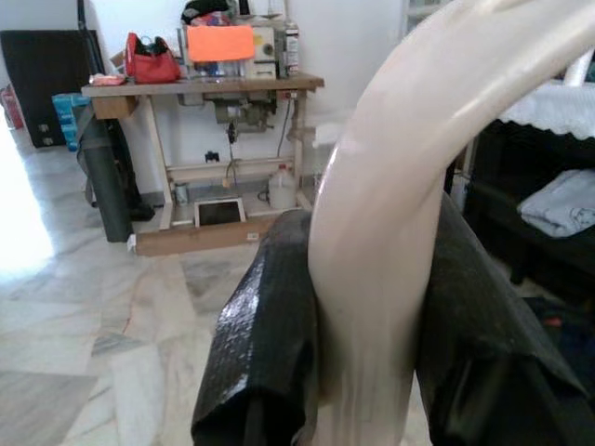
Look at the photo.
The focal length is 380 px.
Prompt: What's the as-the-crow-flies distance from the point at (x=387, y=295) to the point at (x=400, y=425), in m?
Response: About 0.040 meters

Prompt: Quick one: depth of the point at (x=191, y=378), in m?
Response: About 1.036 meters

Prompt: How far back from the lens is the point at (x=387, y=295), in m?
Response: About 0.062 meters

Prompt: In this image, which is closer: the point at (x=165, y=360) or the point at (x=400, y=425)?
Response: The point at (x=400, y=425)

